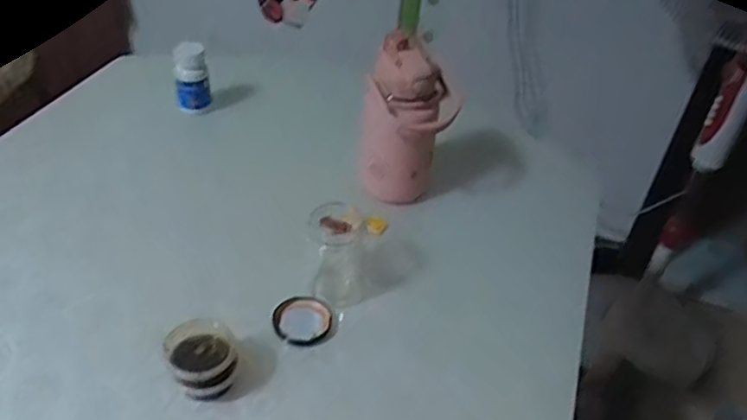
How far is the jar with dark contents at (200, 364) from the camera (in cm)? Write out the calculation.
Endpoints: (201, 318), (201, 400)
Physical size ≈ 8.2 cm
Size in pixels = 400 − 318 = 82 px
Focal length ≈ 660 px
Depth = focal length × physical size ÷ size in pixels = 660 × 8.2 ÷ 82 = 66.0 cm
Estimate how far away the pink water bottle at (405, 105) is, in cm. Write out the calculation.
Endpoints: (426, 46), (366, 191)
Physical size ≈ 20.9 cm
Size in pixels = √((426 − 366)² + (191 − 46)²) = 157 px
Depth = focal length × physical size ÷ size in pixels = 660 × 20.9 ÷ 157 = 87.9 cm
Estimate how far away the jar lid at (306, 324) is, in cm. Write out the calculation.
Endpoints: (271, 321), (333, 321)
Physical size ≈ 7.0 cm
Size in pixels = 333 − 271 = 62 px
Depth = focal length × physical size ÷ size in pixels = 660 × 7.0 ÷ 62 = 74.5 cm
